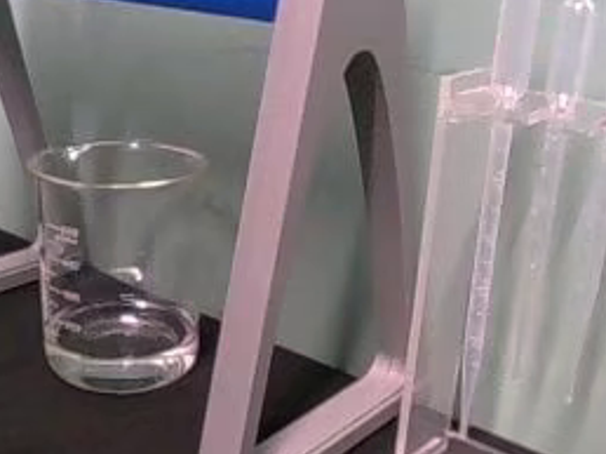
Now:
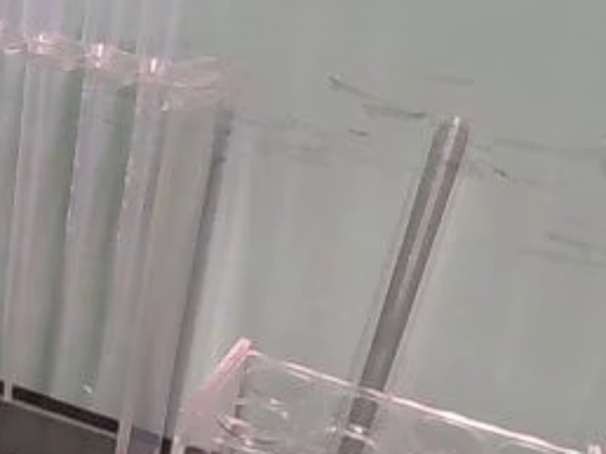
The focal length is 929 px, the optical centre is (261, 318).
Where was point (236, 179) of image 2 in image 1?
out of view
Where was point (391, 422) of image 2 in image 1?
out of view
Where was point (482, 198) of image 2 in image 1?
out of view
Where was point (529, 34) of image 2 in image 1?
out of view
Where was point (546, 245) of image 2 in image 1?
out of view
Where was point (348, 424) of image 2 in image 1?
out of view
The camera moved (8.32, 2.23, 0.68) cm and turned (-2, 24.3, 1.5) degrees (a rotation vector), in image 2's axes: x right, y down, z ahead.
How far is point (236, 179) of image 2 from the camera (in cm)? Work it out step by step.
In image 1: out of view, so can't triangulate
Depth ~ 39.8 cm
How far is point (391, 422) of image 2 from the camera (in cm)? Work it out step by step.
In image 1: out of view, so can't triangulate
Depth ~ 40.7 cm
